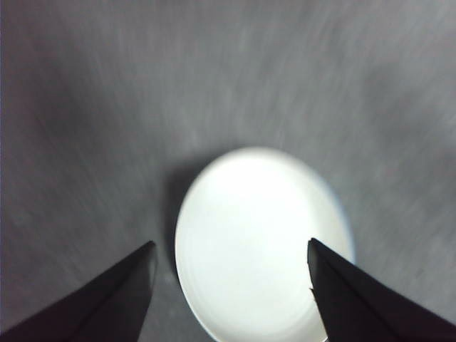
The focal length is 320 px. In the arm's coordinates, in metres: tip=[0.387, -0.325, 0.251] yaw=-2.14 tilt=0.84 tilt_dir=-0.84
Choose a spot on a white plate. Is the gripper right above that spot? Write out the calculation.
White plate: pixel (252, 210)
Where the gripper would land: (170, 296)
Error right in the image ≈ 0.083 m
Error up in the image ≈ 0.091 m
Image right, in the arm's axes = (cos(yaw), sin(yaw)) = (cos(-2.14), sin(-2.14)) = (-0.539, -0.842)
Image up, in the arm's axes = (-sin(yaw), cos(yaw)) = (0.842, -0.539)
Move = error right × image right + error up × image up = 0.083 × (-0.539, -0.842) + 0.091 × (0.842, -0.539) = (0.032, -0.119) m
New position = tip + move = (0.387, -0.325) + (0.032, -0.119) = (0.419, -0.444) m
Length of the move = √(0.032² + (-0.119)²) = 0.123 m
Lined up (within 0.02 m)? 0.123 ≥ 0.02, so no
